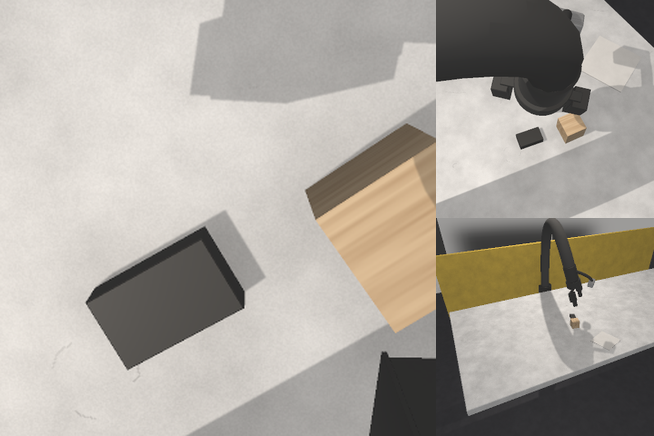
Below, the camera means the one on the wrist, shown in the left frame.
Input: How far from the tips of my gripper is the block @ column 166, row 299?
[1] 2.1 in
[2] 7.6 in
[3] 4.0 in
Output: 3
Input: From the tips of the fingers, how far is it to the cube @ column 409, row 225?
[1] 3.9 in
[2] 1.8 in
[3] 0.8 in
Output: 1
